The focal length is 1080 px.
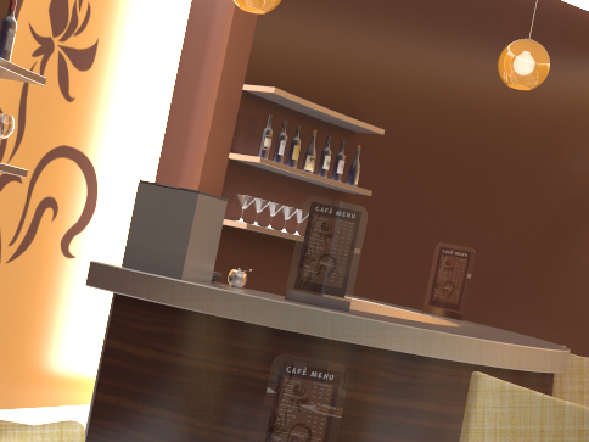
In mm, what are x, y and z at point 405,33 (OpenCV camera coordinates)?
(830, -1398, 8128)

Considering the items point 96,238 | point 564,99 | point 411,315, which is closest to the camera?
point 411,315

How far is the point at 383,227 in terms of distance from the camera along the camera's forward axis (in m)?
8.21

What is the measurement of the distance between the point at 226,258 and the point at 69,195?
109cm

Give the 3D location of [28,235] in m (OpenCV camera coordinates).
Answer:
(-1.60, 0.09, 6.46)

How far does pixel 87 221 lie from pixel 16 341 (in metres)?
0.92

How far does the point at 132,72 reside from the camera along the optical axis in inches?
280

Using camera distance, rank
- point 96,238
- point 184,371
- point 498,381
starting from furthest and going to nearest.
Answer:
point 96,238 > point 184,371 > point 498,381

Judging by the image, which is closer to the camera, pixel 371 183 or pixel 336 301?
pixel 336 301

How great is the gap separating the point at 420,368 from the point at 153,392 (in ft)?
3.32

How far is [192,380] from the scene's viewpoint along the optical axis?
3.96 metres

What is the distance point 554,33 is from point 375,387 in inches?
229

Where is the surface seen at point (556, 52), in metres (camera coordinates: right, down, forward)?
(2.19, -1.40, 9.12)

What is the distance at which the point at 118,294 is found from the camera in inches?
158

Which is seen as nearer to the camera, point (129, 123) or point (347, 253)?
point (347, 253)

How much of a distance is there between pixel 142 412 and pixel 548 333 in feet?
19.6

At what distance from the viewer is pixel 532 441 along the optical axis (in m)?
3.50

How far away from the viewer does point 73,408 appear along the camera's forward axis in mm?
7020

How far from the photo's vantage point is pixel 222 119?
22.9ft

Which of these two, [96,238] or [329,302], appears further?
[96,238]

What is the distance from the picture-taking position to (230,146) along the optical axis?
6894mm

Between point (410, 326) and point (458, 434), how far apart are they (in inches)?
20.9

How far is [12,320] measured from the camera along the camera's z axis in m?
6.45
